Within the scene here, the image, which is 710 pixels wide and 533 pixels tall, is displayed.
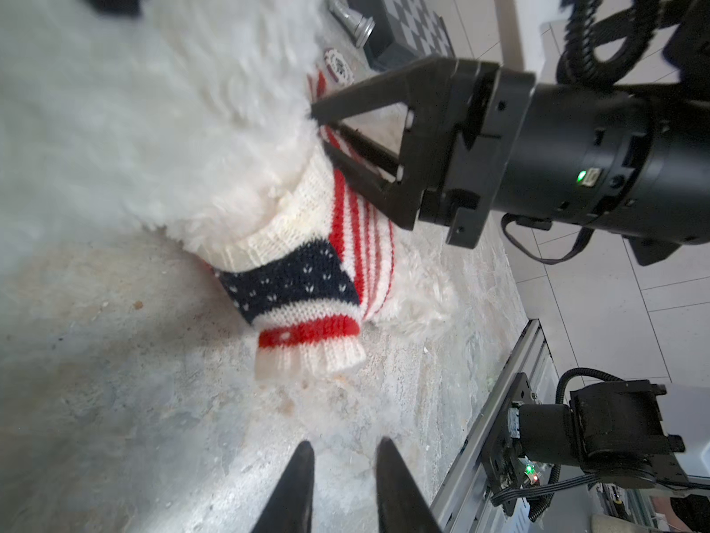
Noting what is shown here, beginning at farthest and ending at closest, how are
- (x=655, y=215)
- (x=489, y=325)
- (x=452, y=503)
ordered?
(x=489, y=325), (x=452, y=503), (x=655, y=215)

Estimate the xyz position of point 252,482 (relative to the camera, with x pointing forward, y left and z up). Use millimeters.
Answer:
(148, 54, -106)

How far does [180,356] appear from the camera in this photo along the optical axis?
0.464 feet

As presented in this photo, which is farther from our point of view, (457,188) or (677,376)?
(677,376)

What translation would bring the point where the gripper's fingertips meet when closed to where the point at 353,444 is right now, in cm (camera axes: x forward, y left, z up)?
(11.2, -0.3, -6.1)

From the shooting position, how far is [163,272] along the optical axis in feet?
0.48

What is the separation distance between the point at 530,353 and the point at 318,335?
0.55m

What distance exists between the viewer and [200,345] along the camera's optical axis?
5.87 inches

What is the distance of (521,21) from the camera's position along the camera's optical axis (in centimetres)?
12.0

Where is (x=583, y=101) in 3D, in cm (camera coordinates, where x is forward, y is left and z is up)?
(13.3, -9.6, 6.4)

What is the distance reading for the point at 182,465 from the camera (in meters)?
0.13

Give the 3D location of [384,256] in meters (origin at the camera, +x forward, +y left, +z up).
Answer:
(0.171, -0.016, 0.004)

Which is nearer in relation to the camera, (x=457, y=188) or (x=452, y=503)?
(x=457, y=188)

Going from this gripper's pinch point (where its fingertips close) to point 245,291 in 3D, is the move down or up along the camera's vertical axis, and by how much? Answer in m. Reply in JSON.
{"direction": "up", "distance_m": 0.046}

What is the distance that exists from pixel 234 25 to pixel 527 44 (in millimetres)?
112

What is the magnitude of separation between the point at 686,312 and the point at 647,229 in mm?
576

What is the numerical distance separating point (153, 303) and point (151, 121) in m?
0.10

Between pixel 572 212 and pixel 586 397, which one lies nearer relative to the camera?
pixel 572 212

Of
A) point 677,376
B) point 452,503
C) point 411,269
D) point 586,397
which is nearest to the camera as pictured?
point 411,269

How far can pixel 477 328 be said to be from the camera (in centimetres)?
41.0

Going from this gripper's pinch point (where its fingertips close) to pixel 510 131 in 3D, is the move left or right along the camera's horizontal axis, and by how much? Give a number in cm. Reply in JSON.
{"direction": "right", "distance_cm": 6.2}

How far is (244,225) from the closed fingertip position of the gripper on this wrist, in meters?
0.08

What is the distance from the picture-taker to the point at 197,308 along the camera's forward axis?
0.15 m

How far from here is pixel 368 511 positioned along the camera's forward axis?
0.20m

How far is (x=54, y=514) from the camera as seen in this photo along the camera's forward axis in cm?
9.8

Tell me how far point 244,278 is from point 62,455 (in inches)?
3.55

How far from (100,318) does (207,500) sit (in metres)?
0.09
